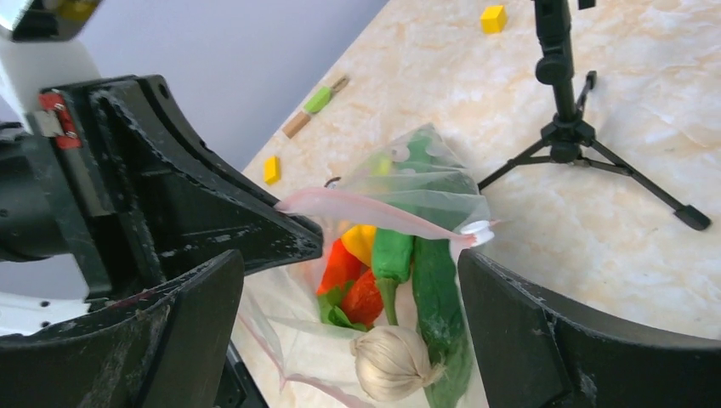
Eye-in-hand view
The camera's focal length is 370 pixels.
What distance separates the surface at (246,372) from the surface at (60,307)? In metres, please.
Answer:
Somewhere around 0.205 m.
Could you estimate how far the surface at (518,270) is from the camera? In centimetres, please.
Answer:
About 34.0 cm from the camera.
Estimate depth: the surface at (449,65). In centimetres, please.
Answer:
53.6 cm, roughly.
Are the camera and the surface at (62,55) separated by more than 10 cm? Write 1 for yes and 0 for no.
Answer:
1
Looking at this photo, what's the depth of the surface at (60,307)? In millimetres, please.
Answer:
Somewhere near 362 mm.
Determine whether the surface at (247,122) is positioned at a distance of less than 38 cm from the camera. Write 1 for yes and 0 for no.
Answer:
0
